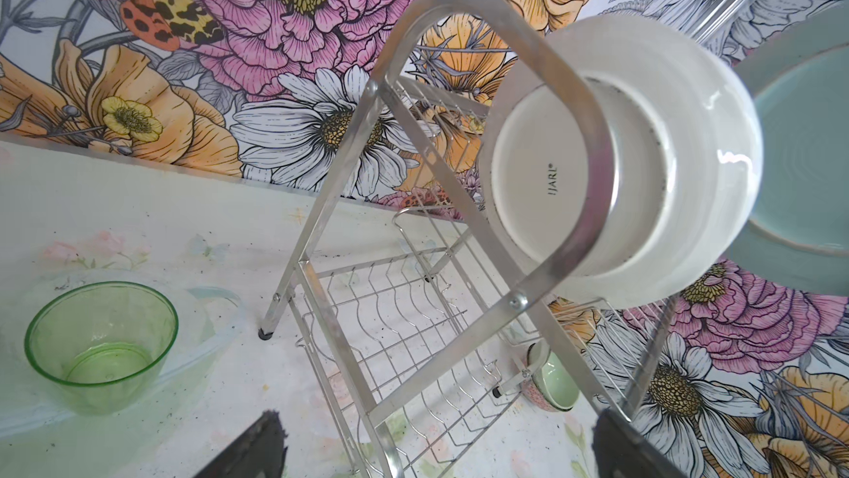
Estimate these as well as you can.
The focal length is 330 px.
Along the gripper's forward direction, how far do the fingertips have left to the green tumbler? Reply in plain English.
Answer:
The along-axis distance from the fingertips to the green tumbler works out to 7.2 inches.
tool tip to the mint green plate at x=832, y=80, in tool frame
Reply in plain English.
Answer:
Your fingertips get to the mint green plate at x=832, y=80 if you move the hand 10.7 inches right, 3.1 inches up and 7.3 inches forward.
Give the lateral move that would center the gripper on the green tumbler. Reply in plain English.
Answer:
Seen from the wrist camera, the green tumbler is offset from the fingertips by 12.3 inches left.
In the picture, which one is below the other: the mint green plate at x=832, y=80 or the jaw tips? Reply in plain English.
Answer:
In the picture, the jaw tips are below the mint green plate at x=832, y=80.
